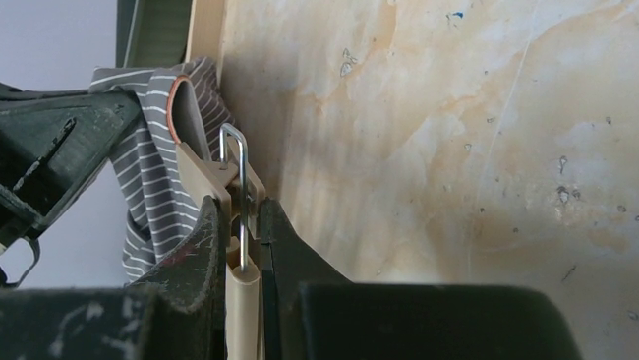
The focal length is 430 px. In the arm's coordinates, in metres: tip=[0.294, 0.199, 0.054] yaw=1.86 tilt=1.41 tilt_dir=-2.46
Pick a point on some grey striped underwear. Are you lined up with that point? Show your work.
Grey striped underwear: pixel (176, 90)
Going straight down, the gripper lands at: (360, 213)
Offset right in the picture ≈ -0.031 m
Offset up in the picture ≈ 0.053 m
Picture right, in the arm's axes = (cos(yaw), sin(yaw)) = (cos(1.86), sin(1.86)) = (-0.285, 0.958)
Picture up, in the arm's axes = (-sin(yaw), cos(yaw)) = (-0.958, -0.285)
Move = offset right · picture right + offset up · picture up = -0.031 · (-0.285, 0.958) + 0.053 · (-0.958, -0.285) = (-0.042, -0.045) m
Target = tip + move = (0.294, 0.199) + (-0.042, -0.045) = (0.252, 0.154) m
Distance to move = √((-0.042)² + (-0.045)²) = 0.062 m
Lined up (within 0.02 m)? 0.062 ≥ 0.02, so no
